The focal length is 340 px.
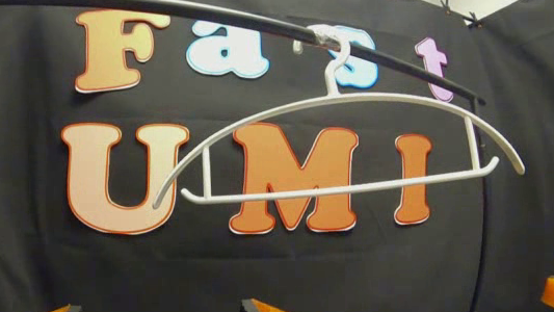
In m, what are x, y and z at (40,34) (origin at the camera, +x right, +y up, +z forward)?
(-0.667, 0.428, 0.739)

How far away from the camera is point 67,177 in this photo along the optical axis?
69.8cm

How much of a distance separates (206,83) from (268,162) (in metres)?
0.285

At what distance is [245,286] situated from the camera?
0.772m

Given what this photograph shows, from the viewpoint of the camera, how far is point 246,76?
0.891 metres

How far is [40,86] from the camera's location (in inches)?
28.40

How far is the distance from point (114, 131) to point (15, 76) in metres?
0.380

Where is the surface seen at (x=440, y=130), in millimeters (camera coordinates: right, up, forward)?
(514, 84, 935)

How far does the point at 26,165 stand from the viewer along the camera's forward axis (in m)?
0.688

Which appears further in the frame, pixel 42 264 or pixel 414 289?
pixel 414 289

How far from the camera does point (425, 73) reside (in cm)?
46.2

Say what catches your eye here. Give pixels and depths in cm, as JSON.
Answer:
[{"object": "black rail", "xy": [121, 0], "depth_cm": 22.7}]

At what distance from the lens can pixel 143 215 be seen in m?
0.723

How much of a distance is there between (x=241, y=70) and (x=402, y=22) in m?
0.702

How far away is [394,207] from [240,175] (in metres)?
0.444

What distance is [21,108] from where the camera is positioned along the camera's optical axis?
69.5 centimetres

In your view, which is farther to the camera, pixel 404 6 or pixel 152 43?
pixel 404 6

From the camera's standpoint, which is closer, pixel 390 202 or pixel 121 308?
pixel 121 308
